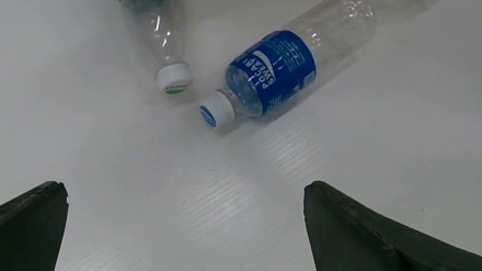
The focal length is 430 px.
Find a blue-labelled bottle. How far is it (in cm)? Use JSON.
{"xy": [305, 54], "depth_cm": 40.4}
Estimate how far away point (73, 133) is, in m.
0.409
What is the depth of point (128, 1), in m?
0.424
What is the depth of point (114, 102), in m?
0.426
